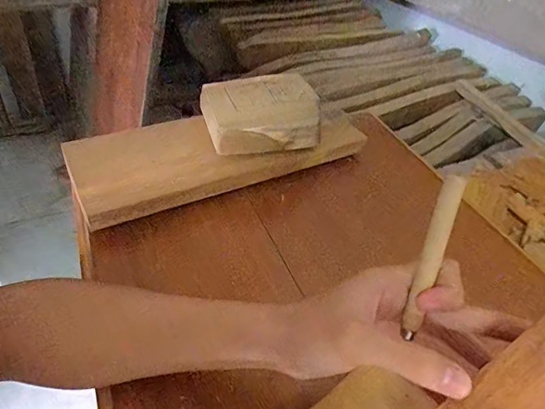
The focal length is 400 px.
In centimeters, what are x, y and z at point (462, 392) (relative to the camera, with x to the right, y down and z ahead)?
(9.6, 9.6, 21.3)

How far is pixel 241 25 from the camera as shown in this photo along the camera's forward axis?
112.2cm

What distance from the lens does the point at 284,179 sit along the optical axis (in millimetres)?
529

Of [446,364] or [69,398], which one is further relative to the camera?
[69,398]

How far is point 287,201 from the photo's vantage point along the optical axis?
519mm

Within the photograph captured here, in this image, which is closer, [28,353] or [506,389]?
[506,389]

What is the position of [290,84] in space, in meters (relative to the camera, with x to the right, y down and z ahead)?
(0.023, -0.163, 0.544)

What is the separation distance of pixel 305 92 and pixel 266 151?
0.346 ft

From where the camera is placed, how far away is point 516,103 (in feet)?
3.372

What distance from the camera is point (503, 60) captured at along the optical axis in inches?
42.16

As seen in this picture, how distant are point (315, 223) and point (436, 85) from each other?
67.9 cm

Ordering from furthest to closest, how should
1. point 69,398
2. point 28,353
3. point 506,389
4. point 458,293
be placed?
point 69,398 > point 28,353 > point 458,293 > point 506,389

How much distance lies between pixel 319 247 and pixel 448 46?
3.134 ft

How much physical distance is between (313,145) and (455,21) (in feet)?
2.814

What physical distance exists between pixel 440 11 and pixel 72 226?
43.50 inches

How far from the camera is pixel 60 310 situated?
0.304m

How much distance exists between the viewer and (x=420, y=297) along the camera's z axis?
0.251 metres

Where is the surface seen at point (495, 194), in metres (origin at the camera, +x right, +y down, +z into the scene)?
(0.399, -0.019, 0.756)

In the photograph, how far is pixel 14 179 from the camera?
46.6 centimetres

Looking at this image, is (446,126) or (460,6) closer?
(446,126)

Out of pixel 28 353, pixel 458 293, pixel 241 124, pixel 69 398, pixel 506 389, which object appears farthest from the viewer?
pixel 69 398

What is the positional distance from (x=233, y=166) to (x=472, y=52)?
3.128 feet

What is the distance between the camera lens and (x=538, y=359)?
19.4cm
